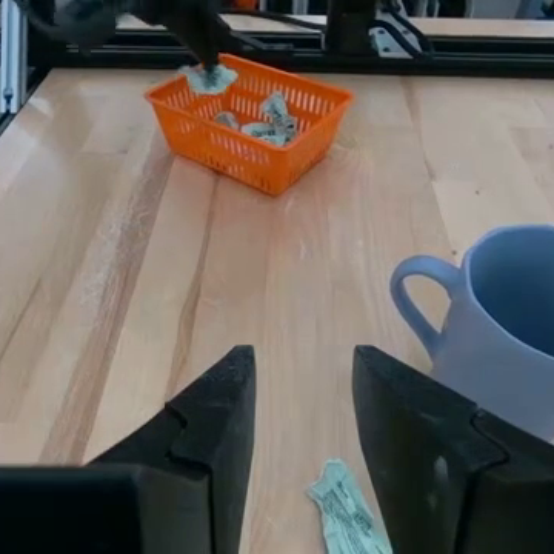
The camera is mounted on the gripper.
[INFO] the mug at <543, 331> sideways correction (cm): 15 to the right
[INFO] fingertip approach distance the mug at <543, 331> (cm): 15
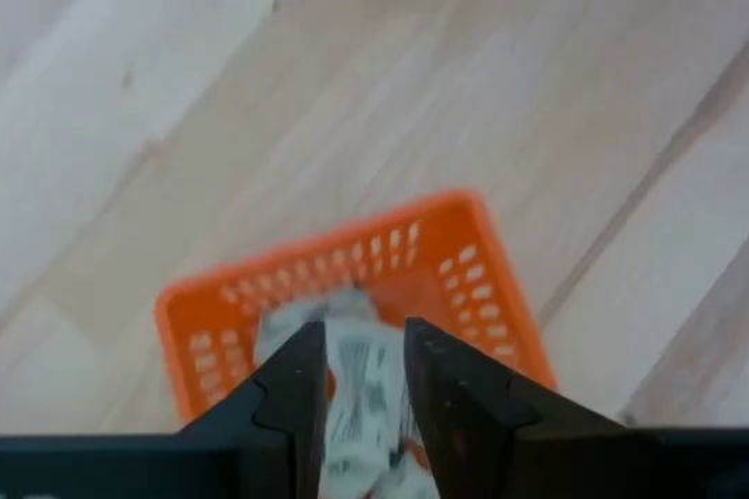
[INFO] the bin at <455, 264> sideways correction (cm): 4 to the right
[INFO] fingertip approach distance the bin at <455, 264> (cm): 6
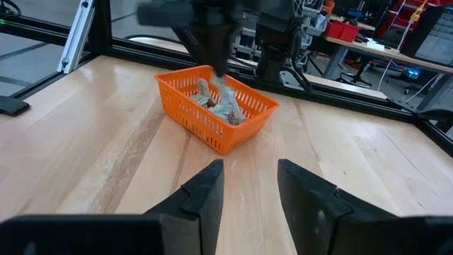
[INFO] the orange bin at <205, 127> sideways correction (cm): 4 to the left
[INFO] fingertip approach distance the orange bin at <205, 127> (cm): 18
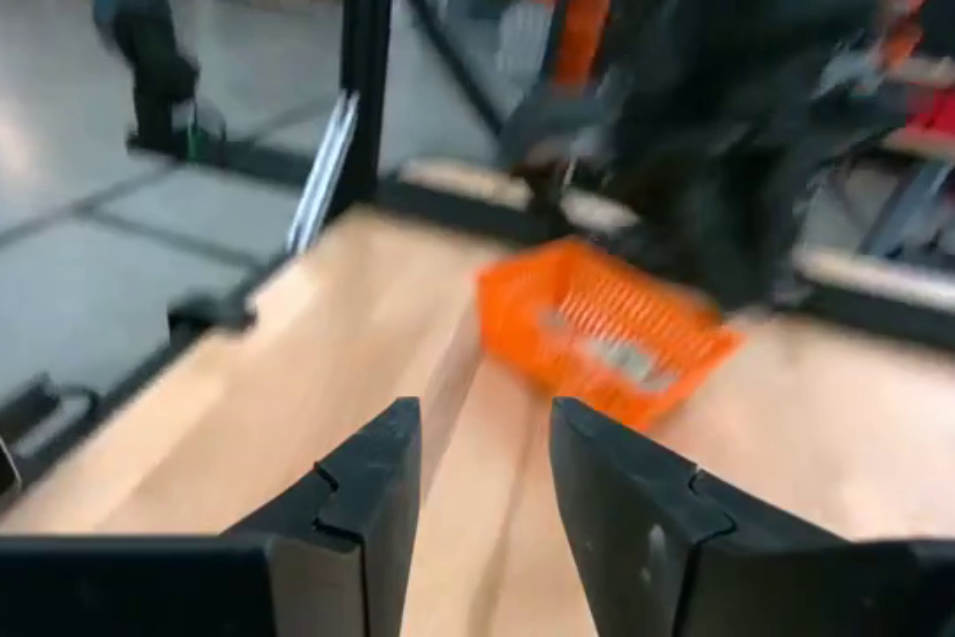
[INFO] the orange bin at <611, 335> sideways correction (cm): 13 to the right
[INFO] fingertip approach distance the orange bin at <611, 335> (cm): 30
